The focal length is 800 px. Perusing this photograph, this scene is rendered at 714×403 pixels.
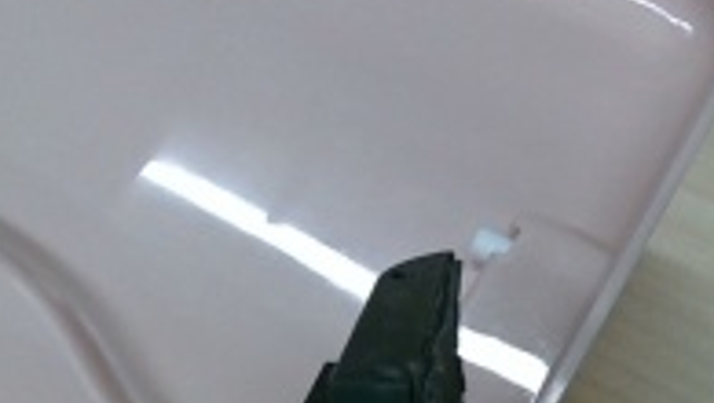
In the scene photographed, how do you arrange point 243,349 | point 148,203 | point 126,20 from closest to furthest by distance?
point 243,349, point 148,203, point 126,20

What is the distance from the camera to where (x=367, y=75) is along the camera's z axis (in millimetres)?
265

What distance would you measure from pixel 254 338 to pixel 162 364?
2.8cm

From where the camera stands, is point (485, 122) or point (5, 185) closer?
point (485, 122)

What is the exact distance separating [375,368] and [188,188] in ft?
0.657

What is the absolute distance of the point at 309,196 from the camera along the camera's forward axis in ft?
0.855

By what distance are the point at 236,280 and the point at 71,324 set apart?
0.050 meters

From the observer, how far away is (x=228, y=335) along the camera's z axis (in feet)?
0.823

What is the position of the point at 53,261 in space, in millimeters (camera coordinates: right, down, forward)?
(-91, 19, 268)

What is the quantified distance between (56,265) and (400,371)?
0.214 meters

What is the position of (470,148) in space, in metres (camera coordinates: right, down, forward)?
(0.036, -0.017, 0.249)

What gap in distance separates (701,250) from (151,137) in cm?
17.7

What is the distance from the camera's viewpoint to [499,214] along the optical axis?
0.241m

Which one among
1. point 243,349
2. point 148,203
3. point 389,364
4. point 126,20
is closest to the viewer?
point 389,364

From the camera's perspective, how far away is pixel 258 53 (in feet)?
0.910

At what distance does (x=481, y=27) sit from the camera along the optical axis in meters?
0.258

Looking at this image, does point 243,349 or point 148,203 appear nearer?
point 243,349

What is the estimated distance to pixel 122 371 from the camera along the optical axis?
0.252 m

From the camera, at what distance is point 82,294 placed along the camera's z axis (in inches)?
10.34

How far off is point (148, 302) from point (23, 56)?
0.319ft

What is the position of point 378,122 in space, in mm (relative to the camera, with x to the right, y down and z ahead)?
(8, -25, 260)

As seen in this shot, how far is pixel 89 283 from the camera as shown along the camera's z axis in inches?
10.38

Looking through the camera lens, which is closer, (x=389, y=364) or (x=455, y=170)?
(x=389, y=364)
